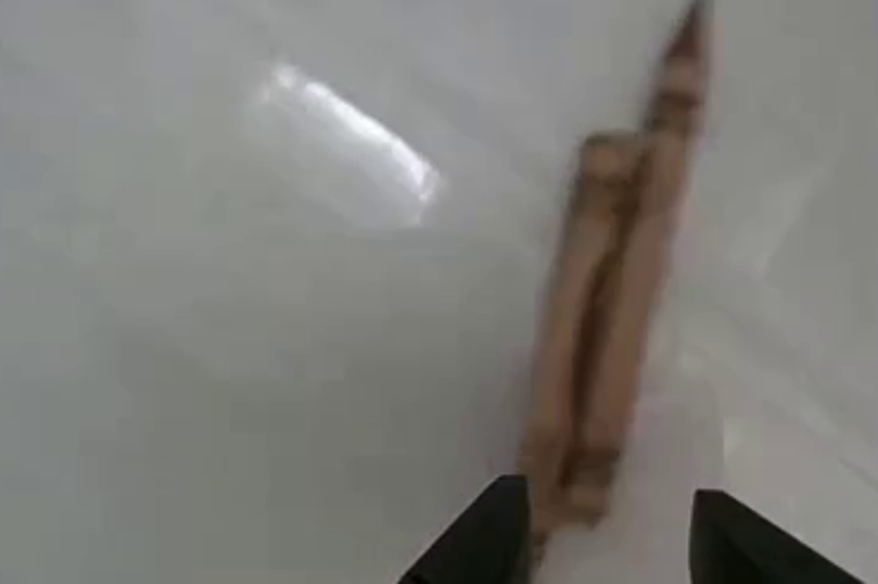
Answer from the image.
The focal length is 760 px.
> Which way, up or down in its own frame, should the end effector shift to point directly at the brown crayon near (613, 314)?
up
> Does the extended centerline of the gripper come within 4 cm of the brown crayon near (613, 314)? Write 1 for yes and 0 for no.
1
